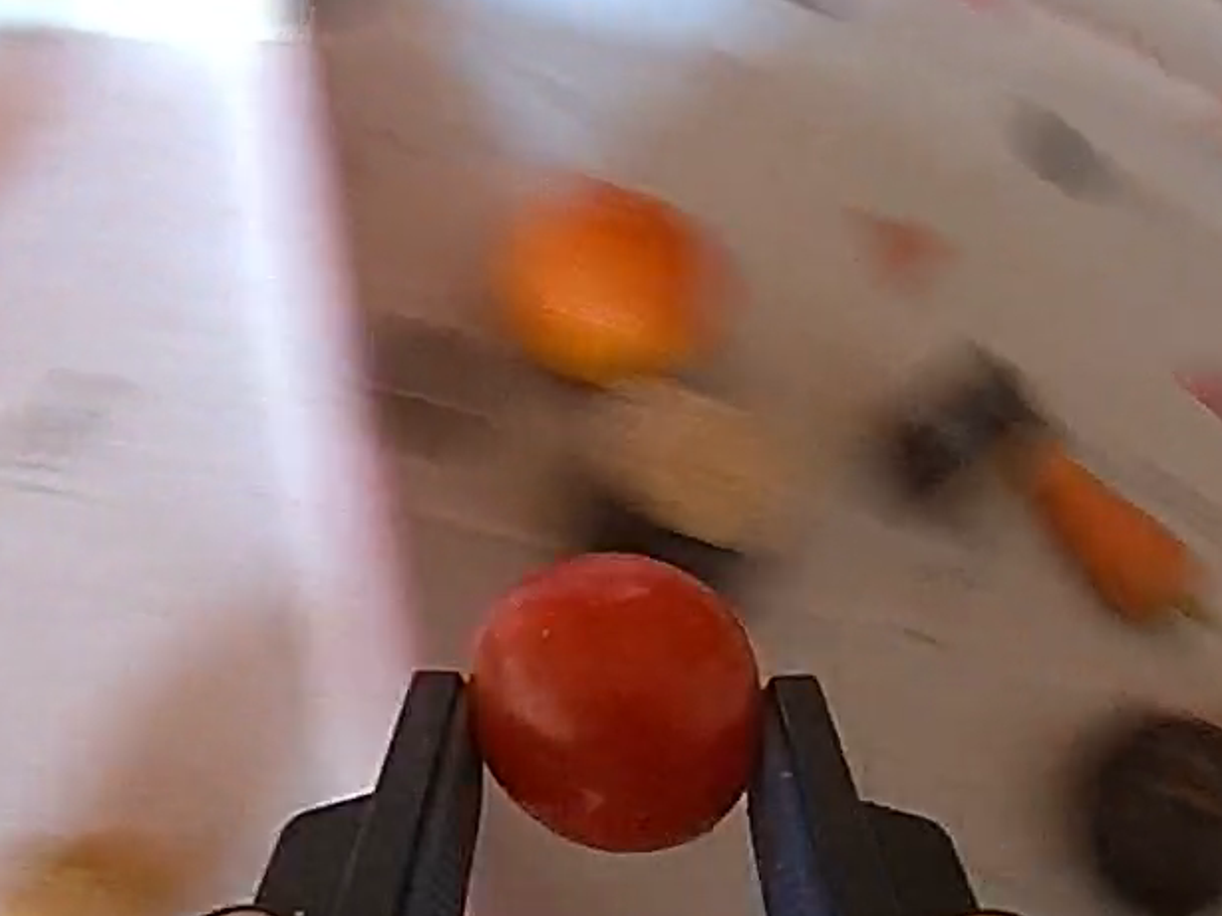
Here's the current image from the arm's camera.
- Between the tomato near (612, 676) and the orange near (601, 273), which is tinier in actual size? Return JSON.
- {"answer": "tomato"}
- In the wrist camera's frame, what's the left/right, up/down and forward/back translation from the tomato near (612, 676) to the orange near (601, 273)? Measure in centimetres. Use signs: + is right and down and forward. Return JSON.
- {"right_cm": -0.1, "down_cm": -4.6, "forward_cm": 11.0}
